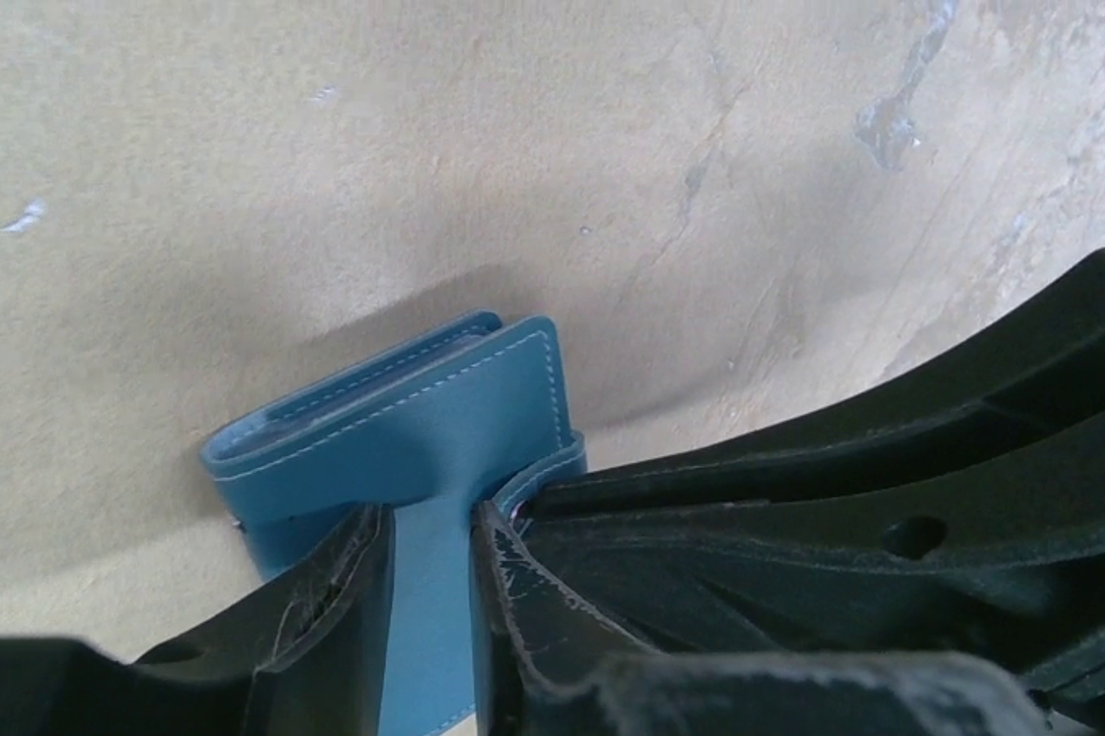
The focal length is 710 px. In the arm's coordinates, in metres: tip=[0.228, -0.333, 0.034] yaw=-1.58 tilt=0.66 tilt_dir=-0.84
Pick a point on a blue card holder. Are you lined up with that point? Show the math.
Blue card holder: at (429, 432)
Going straight down, the gripper lands at: (417, 505)
Gap right in the picture ≈ 0.003 m
Gap up in the picture ≈ 0.016 m
Picture right, in the arm's axes = (cos(yaw), sin(yaw)) = (cos(-1.58), sin(-1.58)) = (-0.009, -1.000)
Picture up, in the arm's axes = (-sin(yaw), cos(yaw)) = (1.000, -0.009)
Move = gap right × picture right + gap up × picture up = 0.003 × (-0.009, -1.000) + 0.016 × (1.000, -0.009) = (0.016, -0.003) m
Goal = tip + move = (0.228, -0.333) + (0.016, -0.003) = (0.244, -0.336) m
Length of the move = √(0.016² + (-0.003)²) = 0.016 m
Lined up (within 0.02 m)? 0.016 < 0.02, so yes
